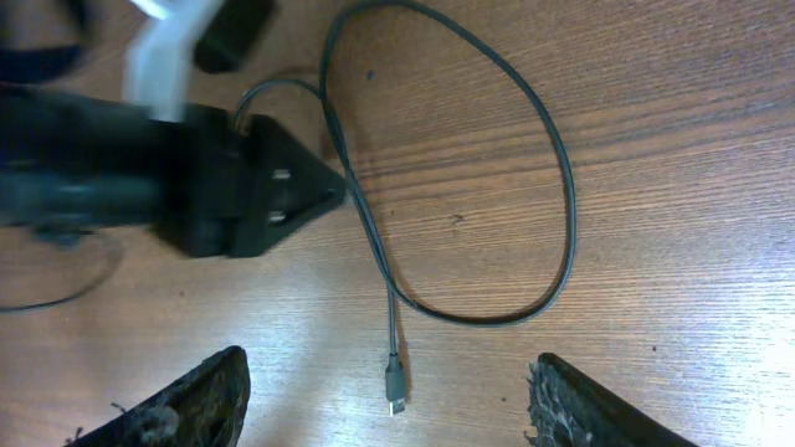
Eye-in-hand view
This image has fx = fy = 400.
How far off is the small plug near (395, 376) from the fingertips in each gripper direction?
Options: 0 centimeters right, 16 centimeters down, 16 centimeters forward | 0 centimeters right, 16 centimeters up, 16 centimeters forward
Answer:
0 centimeters right, 16 centimeters down, 16 centimeters forward
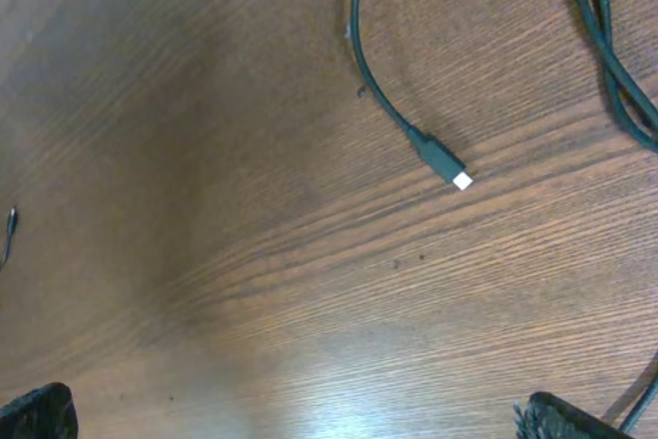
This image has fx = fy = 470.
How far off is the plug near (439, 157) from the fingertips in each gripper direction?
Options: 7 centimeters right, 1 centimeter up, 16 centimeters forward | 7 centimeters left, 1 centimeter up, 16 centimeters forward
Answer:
7 centimeters right, 1 centimeter up, 16 centimeters forward
